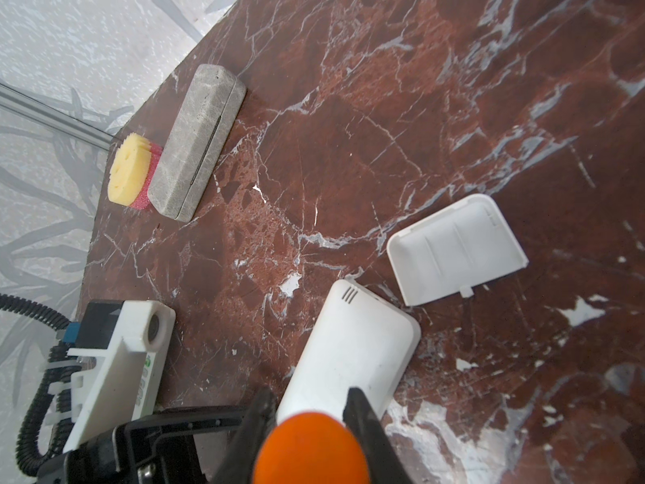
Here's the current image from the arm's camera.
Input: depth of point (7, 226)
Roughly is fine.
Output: 49 cm.
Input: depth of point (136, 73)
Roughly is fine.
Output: 50 cm.
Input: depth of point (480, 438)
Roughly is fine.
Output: 13 cm.
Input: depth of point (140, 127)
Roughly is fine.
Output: 49 cm.
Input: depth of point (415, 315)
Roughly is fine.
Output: 15 cm.
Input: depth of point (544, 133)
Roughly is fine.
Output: 14 cm.
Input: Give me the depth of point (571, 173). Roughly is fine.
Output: 13 cm.
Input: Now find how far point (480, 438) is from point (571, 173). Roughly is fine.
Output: 12 cm.
